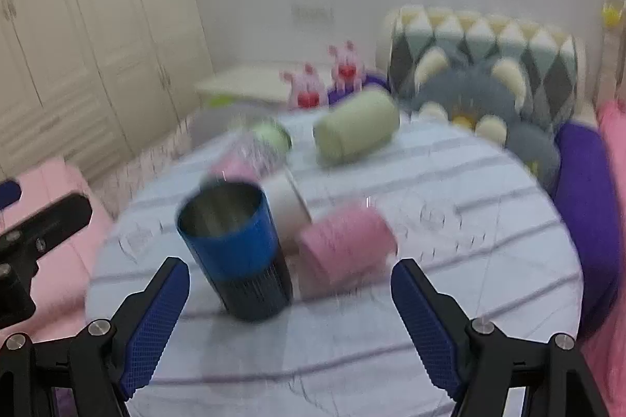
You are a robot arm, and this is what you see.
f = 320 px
- nearer to lens (the black-and-blue can at [232, 238] / the grey plush toy at [485, 100]): black-and-blue can
- the pink cup at [350, 240]_width (millimeters): 71
- estimated width of the black-and-blue can at [232, 238] (millimeters): 60
- depth at the white paper cup at [289, 214] (millimeters): 285
